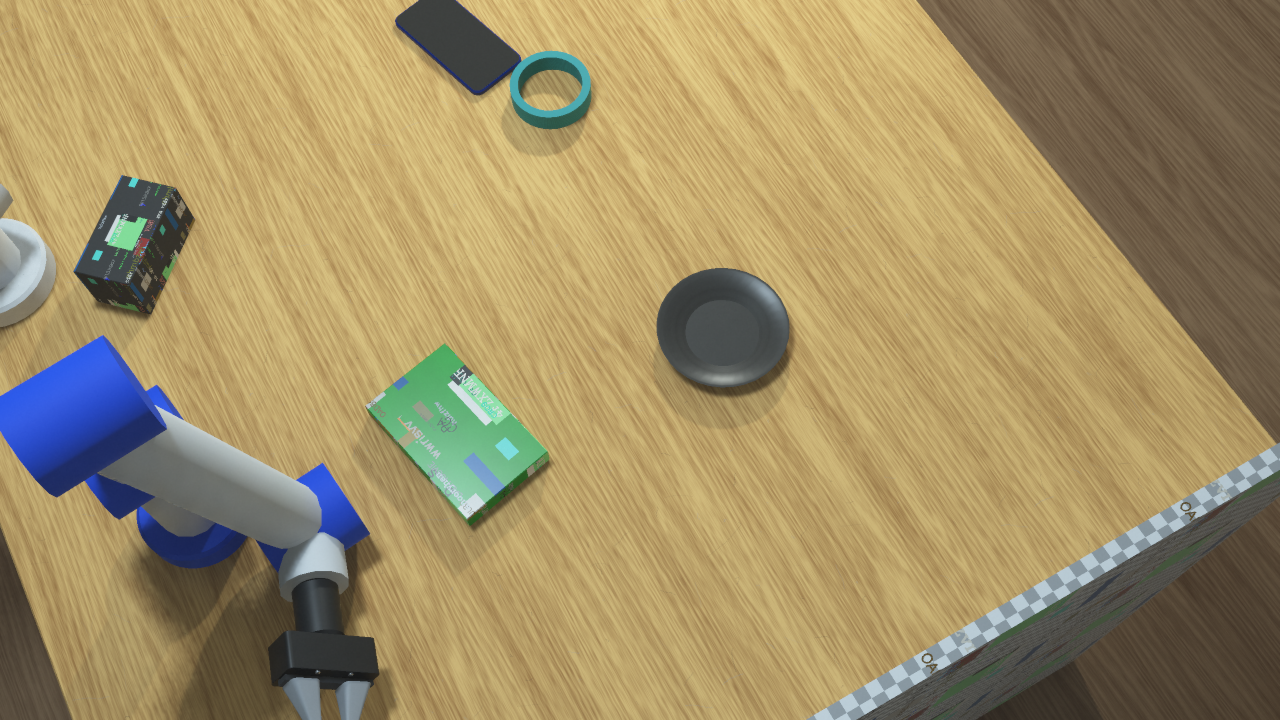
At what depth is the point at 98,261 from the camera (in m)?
1.450

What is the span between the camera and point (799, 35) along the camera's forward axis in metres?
1.648

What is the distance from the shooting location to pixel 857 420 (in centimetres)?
143.6

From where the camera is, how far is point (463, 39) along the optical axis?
1643 mm

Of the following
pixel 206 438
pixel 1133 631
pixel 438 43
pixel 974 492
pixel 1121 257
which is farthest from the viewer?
pixel 1133 631

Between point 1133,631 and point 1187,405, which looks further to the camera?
point 1133,631

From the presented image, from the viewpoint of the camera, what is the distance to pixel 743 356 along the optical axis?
4.806ft

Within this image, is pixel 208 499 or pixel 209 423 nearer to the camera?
pixel 208 499

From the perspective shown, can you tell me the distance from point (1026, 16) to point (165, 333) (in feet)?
6.364

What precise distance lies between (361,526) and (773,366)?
1.498 ft

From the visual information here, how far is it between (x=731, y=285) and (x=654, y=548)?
0.307 meters

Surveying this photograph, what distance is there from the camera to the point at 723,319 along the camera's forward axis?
1484mm

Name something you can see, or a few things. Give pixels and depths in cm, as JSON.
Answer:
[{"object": "box", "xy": [135, 244], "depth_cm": 145.8}]

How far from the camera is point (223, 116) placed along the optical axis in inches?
63.42

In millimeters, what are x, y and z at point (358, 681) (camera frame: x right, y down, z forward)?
(-261, 298, 1259)

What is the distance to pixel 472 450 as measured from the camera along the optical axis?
4.601ft

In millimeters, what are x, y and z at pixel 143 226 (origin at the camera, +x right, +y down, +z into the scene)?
(-536, -144, 1467)

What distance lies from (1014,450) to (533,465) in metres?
0.501
